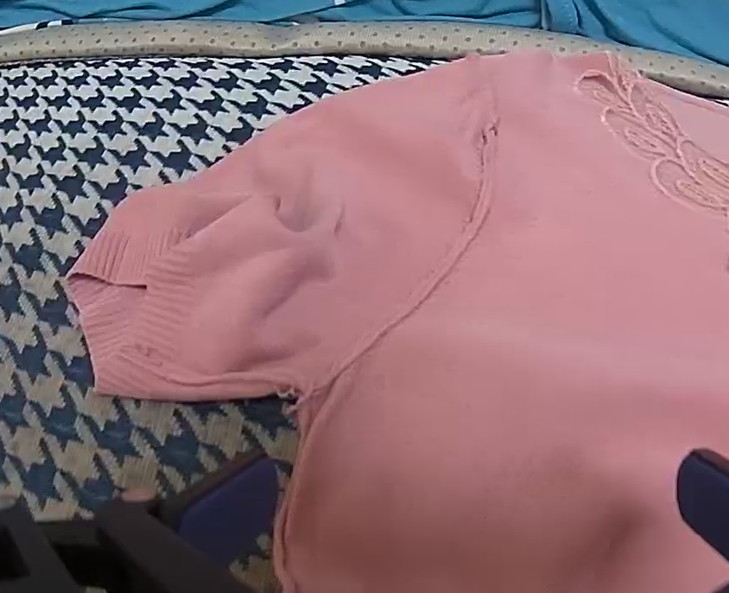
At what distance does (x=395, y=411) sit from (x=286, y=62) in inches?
8.51

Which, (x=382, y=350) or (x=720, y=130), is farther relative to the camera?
(x=720, y=130)

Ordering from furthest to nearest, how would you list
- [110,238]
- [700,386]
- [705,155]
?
[705,155], [110,238], [700,386]

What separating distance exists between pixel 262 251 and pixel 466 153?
0.314ft

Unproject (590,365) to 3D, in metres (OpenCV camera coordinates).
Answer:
(0.073, 0.023, 0.199)

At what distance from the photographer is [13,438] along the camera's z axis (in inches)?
7.79

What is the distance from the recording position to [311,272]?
21.1 cm

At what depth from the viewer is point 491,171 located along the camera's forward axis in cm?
25.3

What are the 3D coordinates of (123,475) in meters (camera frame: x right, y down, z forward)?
(-0.079, 0.056, 0.190)

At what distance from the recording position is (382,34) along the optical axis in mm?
331

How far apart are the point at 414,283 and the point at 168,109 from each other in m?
0.169

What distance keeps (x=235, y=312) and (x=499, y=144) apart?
13.3cm

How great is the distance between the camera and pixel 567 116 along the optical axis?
0.276 m

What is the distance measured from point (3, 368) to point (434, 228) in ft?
0.566

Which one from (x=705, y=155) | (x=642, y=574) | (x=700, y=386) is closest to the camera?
(x=642, y=574)

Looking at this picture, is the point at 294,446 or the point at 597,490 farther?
the point at 294,446

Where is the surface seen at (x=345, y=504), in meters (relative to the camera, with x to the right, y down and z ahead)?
(-0.007, 0.059, 0.176)

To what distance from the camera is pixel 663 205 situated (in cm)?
24.5

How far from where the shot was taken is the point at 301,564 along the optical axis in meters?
0.166

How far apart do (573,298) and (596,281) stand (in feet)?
0.044

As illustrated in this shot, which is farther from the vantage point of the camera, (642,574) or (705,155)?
(705,155)

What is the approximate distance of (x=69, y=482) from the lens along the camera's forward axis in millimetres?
188

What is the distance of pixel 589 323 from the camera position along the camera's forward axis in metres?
0.209
